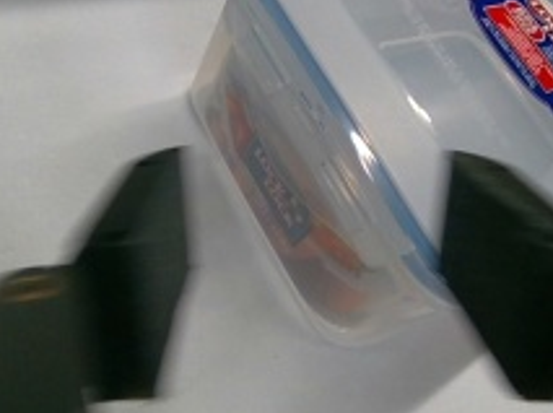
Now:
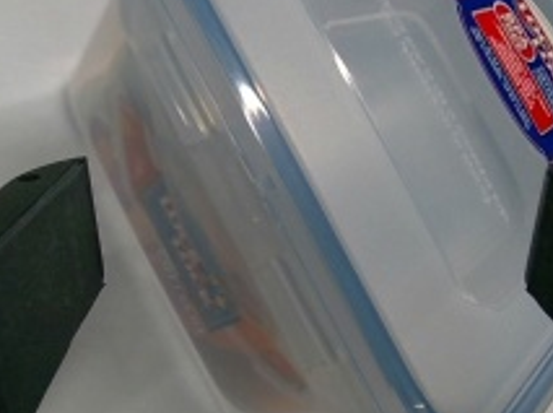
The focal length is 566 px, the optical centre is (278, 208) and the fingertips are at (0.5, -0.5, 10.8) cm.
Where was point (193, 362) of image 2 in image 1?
[284, 280]
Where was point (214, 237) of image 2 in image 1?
[293, 167]
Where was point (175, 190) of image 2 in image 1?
[265, 141]
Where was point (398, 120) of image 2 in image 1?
[421, 86]
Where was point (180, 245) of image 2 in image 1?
[269, 183]
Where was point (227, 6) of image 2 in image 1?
[292, 9]
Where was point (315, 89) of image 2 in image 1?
[353, 55]
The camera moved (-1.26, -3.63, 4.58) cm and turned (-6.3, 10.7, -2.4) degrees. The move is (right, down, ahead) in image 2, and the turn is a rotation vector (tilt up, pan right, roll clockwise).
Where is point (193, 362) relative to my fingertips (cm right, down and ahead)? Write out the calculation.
Same point in image 1: (284, 280)
Lens distortion: small
Corrected for the turn = (284, 280) rotated by (6.3, -10.7, 2.4) degrees = (176, 216)
Parallax in y = 216 - 362 = -146 px
Pixels from centre = 216 - 208 = 8 px
Depth = (focal length * move down - pixels from centre * move ahead) / parallax = (566 * (-3.63) - 8 * 4.58) / (-146) = (-2054.58 - 36.64) / (-146) = -2091.22 / (-146) = 14.3 cm
Right of the camera = (x - centre x) * depth / focal length = (193 - 278) * 14.3 / 566 = -2.1 cm
Down from the camera = (y - centre y) * depth / focal length = (362 - 208) * 14.3 / 566 = 3.9 cm
Offset = (right, down, depth) - fingertips = (-2.1, 3.9, 14.3) - (0.5, -0.5, 10.8) = (-2.6, 4.4, 3.5) cm
Between the fingers? no
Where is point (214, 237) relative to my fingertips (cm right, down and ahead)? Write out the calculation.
Same point in image 1: (293, 167)
Lens distortion: small
Corrected for the turn = (293, 167) rotated by (6.3, -10.7, 2.4) degrees = (189, 101)
Parallax in y = 101 - 237 = -136 px
Pixels from centre = 101 - 208 = -107 px
Depth = (focal length * move down - pixels from centre * move ahead) / parallax = (566 * (-3.63) - (-107) * 4.58) / (-136) = (-2054.58 - (-490.06)) / (-136) = -1564.52 / (-136) = 11.5 cm
Right of the camera = (x - centre x) * depth / focal length = (214 - 278) * 11.5 / 566 = -1.3 cm
Down from the camera = (y - centre y) * depth / focal length = (237 - 208) * 11.5 / 566 = 0.6 cm
Offset = (right, down, depth) - fingertips = (-1.3, 0.6, 11.5) - (0.5, -0.5, 10.8) = (-1.8, 1.1, 0.7) cm
Between the fingers? maybe
